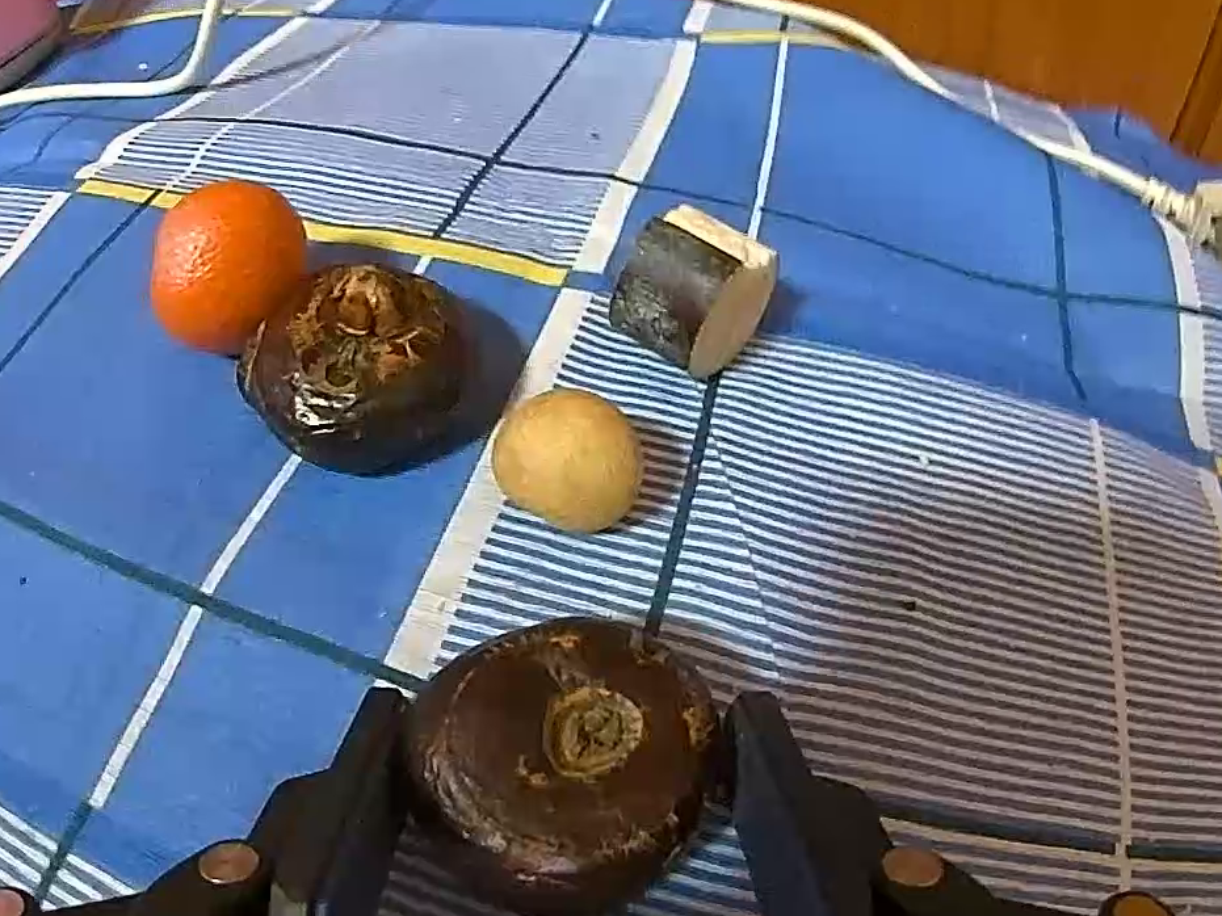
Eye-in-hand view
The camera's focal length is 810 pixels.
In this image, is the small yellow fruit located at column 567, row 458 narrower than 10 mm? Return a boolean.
False

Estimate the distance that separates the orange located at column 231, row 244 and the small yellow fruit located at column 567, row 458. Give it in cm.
Approx. 8.4 cm

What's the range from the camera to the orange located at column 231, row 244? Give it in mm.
Approx. 151 mm

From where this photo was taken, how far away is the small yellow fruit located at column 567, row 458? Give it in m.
Approx. 0.134 m

